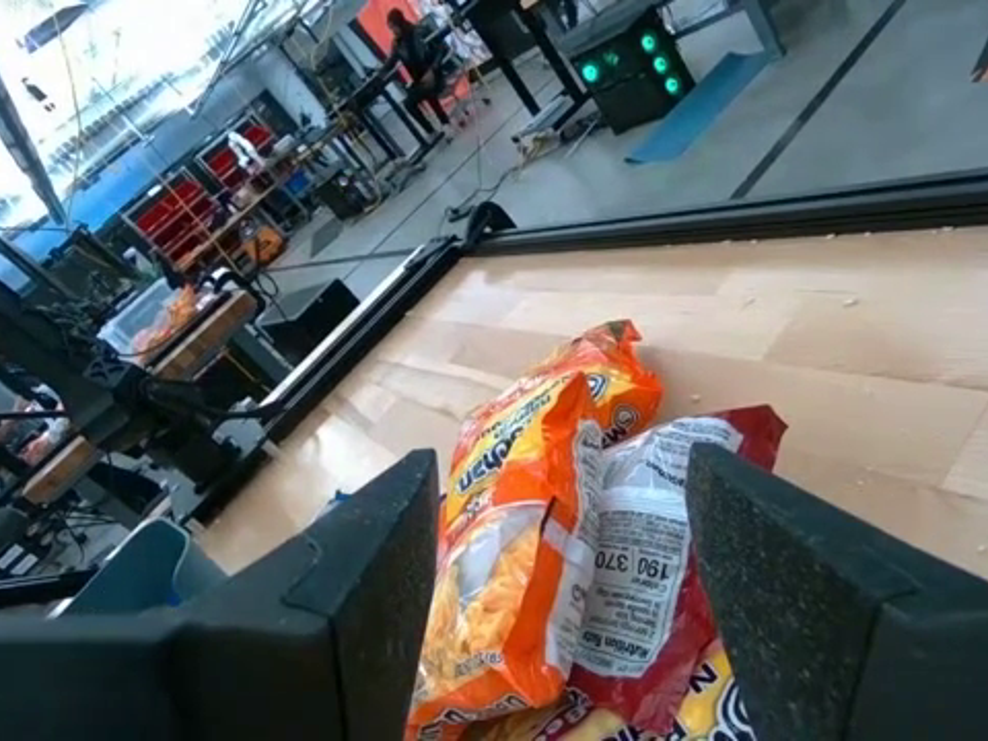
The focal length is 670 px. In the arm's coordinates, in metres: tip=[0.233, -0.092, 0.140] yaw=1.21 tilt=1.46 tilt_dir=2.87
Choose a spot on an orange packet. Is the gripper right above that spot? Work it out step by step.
Orange packet: at (511, 495)
Spot straight below the gripper: below the image
Offset right in the image ≈ -0.061 m
Offset up in the image ≈ 0.112 m
Image right, in the arm's axes = (cos(yaw), sin(yaw)) = (cos(1.21), sin(1.21)) = (0.353, 0.936)
Image up, in the arm's axes = (-sin(yaw), cos(yaw)) = (-0.936, 0.353)
Move = offset right × image right + offset up × image up = -0.061 × (0.353, 0.936) + 0.112 × (-0.936, 0.353) = (-0.126, -0.018) m
Target = tip + move = (0.233, -0.092) + (-0.126, -0.018) = (0.107, -0.110) m
Distance to move = √((-0.126)² + (-0.018)²) = 0.127 m
Lined up (within 0.02 m)? 0.127 ≥ 0.02, so no
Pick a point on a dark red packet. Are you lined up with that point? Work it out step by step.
Dark red packet: at (667, 556)
Spot straight below the gripper: below the image
Offset right in the image ≈ -0.019 m
Offset up in the image ≈ 0.076 m
Image right, in the arm's axes = (cos(yaw), sin(yaw)) = (cos(1.21), sin(1.21)) = (0.353, 0.936)
Image up, in the arm's axes = (-sin(yaw), cos(yaw)) = (-0.936, 0.353)
Move = offset right × image right + offset up × image up = -0.019 × (0.353, 0.936) + 0.076 × (-0.936, 0.353) = (-0.078, 0.009) m
Target = tip + move = (0.233, -0.092) + (-0.078, 0.009) = (0.155, -0.083) m
Distance to move = √((-0.078)² + 0.009²) = 0.079 m
Lined up (within 0.02 m)? 0.079 ≥ 0.02, so no
